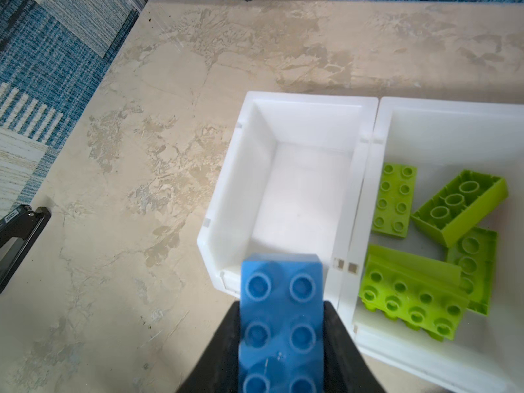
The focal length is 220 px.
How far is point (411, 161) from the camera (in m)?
0.22
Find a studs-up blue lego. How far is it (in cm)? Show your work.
Pixel: (281, 347)
Endpoints: (241, 323), (322, 323)
Span in pixels = 322 - 241 = 81 px
Actual span ~ 3.0 cm
Distance from the camera = focal length * actual span / span in pixels = 220 * 3.0 / 81 = 8.1 cm
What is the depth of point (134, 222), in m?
0.32
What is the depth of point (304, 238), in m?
0.24
